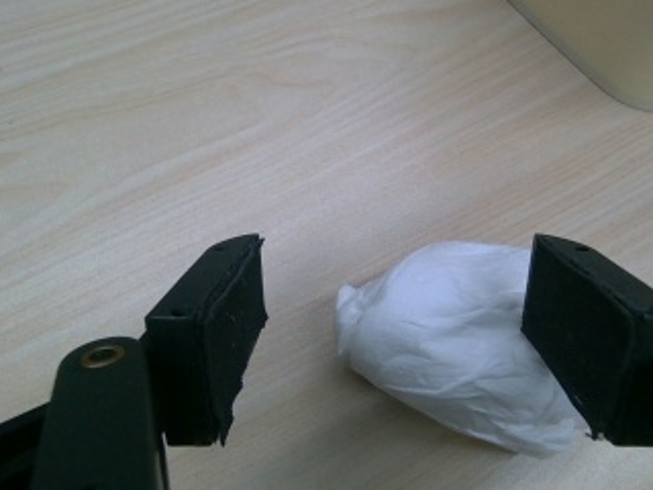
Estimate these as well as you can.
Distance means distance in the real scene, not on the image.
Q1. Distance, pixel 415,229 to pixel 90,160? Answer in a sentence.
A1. It's about 0.120 metres.

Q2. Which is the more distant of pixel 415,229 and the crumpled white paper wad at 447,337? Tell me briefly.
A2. Pixel 415,229.

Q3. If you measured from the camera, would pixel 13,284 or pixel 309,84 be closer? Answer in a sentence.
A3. Pretty sure it's pixel 13,284.

